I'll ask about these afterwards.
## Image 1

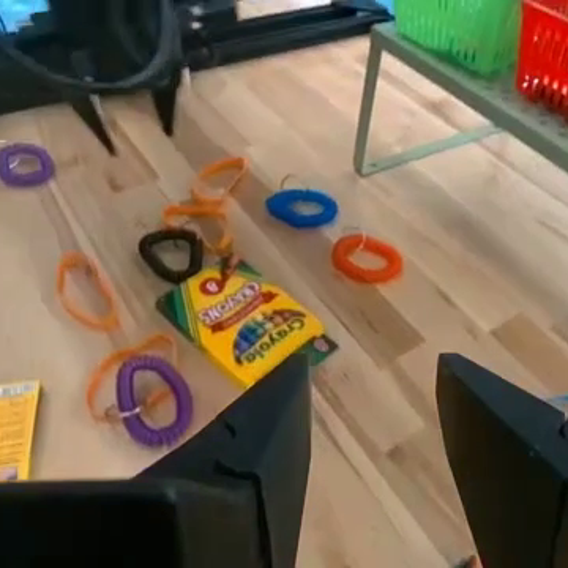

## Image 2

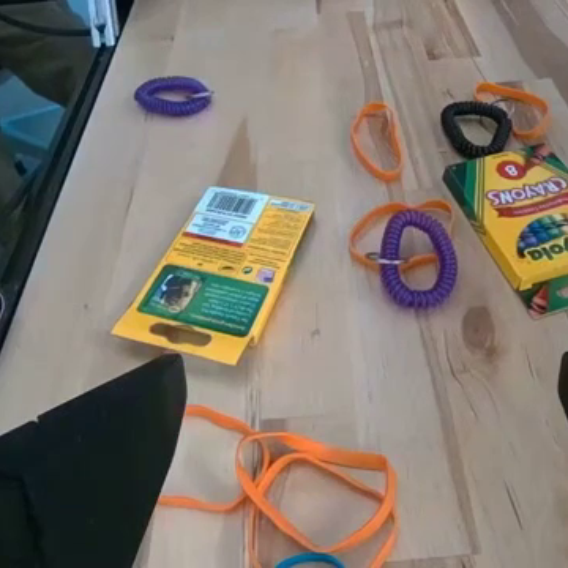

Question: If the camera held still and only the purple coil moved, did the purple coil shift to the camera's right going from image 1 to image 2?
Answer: yes

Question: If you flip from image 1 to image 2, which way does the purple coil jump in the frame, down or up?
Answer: up

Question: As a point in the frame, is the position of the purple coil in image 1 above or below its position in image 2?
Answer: below

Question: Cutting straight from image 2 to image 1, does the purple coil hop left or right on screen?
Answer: left

